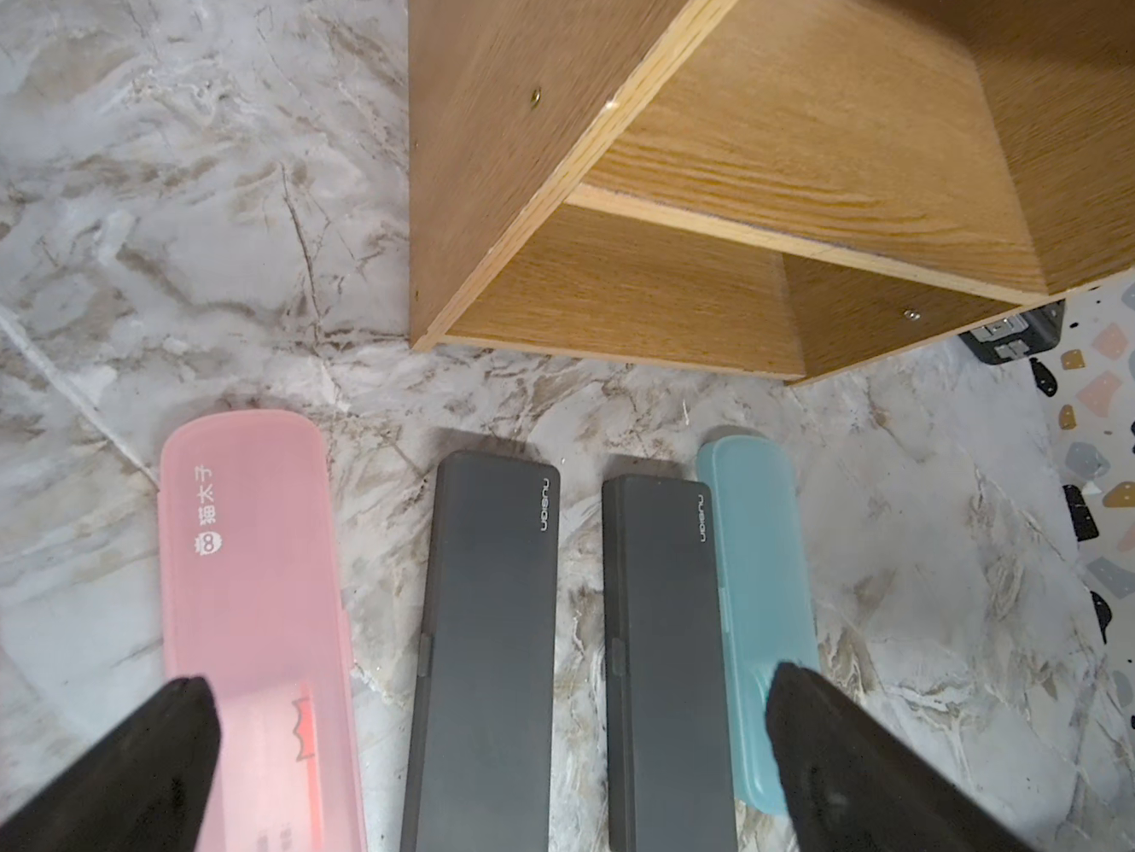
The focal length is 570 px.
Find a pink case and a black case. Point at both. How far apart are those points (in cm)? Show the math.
Pink case: at (255, 624), depth: about 25.8 cm
Black case: at (482, 709), depth: about 28.0 cm
Gap in the image plane: about 11.2 cm
Depth gap = 28.0 - 25.8 = 2.2 cm
Total distance = sqrt(gap in the image plane^2 + depth gap^2) = sqrt(11.2^2 + 2.2^2) = 11.4 cm
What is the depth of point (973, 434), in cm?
54.2
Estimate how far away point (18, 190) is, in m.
0.280
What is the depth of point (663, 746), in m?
0.312
